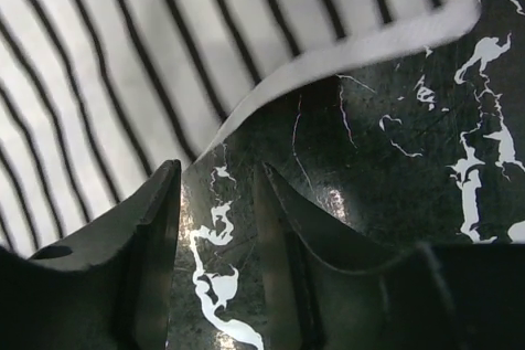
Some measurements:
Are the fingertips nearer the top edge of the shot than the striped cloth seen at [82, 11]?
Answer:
no
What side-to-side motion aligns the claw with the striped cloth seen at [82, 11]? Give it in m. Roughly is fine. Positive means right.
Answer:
-0.06
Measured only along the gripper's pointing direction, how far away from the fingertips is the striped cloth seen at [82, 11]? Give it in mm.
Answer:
68
